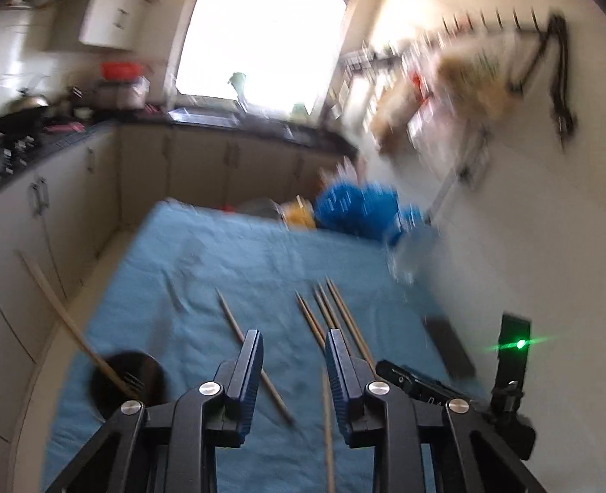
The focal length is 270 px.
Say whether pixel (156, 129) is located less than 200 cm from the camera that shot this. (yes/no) yes
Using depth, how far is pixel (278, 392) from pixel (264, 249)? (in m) I'd say 0.324 m.
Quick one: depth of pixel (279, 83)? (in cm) Maybe 176.1 cm.
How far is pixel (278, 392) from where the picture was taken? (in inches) Roughly 12.0 in.
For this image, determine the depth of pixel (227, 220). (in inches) Looks like 24.4 in.
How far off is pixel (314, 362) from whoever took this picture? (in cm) Roughly 36.3 cm from the viewpoint.
